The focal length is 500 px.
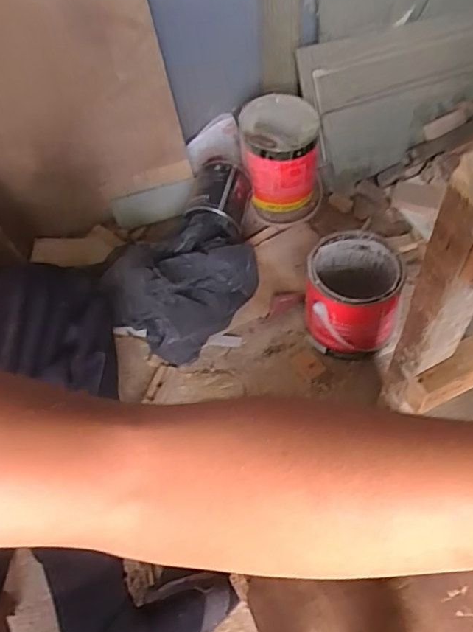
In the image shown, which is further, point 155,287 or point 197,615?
point 155,287

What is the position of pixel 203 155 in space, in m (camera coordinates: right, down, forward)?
(-0.055, -0.338, 1.126)

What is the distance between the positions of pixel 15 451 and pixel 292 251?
0.822 m

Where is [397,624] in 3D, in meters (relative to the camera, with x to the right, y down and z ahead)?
(0.151, 0.286, 0.417)

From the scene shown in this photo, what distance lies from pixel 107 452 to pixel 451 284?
0.299 m

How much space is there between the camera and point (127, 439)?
21.1cm

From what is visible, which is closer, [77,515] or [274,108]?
[77,515]

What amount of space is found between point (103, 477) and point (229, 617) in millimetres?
529

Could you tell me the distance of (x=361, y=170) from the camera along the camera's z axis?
3.451 ft

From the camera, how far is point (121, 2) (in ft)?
2.679

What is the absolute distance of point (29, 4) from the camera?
0.807m

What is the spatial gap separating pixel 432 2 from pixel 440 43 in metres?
0.078

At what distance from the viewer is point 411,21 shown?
1.032m

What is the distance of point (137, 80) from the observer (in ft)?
2.972

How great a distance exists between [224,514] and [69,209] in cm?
88.2

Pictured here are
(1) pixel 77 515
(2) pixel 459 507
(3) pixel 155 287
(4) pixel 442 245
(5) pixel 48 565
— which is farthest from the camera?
(3) pixel 155 287

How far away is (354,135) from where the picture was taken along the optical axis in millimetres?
1036

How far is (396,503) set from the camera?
0.170 m

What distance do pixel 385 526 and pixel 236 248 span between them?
0.721m

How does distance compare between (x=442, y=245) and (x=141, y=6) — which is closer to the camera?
(x=442, y=245)

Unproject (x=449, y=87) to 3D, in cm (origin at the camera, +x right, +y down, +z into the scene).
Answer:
(47.6, -49.3, 106.9)

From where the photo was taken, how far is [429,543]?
17.0 cm

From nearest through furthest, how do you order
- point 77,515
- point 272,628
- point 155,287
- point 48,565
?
point 77,515 < point 272,628 < point 48,565 < point 155,287
